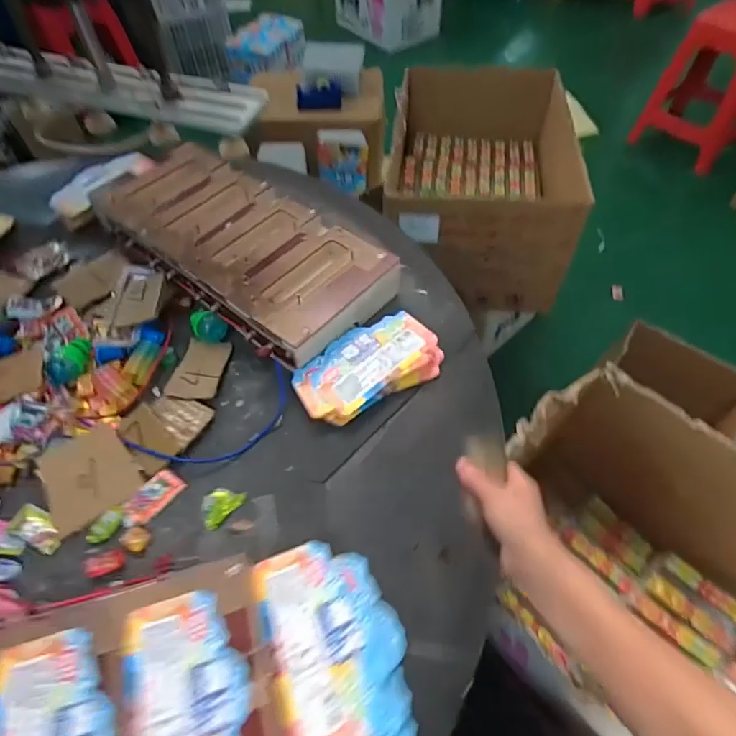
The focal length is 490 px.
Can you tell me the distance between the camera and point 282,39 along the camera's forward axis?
7.592ft

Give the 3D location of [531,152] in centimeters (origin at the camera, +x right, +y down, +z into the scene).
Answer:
(47.9, -63.1, 143.3)

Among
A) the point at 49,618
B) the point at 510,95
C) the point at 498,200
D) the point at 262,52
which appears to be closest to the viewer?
the point at 49,618

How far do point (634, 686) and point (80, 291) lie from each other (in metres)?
0.719

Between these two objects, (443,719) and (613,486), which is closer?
(443,719)

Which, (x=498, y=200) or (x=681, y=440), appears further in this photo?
(x=498, y=200)

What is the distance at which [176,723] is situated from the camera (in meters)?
0.334

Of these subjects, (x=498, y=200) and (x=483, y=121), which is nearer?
(x=498, y=200)

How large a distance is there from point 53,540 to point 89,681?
15.8 centimetres

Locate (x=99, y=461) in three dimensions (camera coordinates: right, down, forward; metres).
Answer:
(-0.269, 0.094, 0.490)

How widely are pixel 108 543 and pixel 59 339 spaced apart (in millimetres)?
283

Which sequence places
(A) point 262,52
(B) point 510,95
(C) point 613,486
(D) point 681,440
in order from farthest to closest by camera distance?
(A) point 262,52, (B) point 510,95, (C) point 613,486, (D) point 681,440

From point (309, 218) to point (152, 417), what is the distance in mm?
319

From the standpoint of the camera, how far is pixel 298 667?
0.376 metres

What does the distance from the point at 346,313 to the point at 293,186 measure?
0.828ft

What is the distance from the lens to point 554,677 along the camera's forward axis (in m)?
0.518

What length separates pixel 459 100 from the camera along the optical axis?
4.793ft

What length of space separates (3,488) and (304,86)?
173.2cm

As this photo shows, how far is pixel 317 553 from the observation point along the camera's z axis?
42.6 centimetres

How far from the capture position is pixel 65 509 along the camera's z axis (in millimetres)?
478

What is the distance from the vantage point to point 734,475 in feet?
2.198

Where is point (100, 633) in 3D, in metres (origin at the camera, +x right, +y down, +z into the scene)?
(-0.198, 0.197, 0.362)

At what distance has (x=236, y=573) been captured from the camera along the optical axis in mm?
396
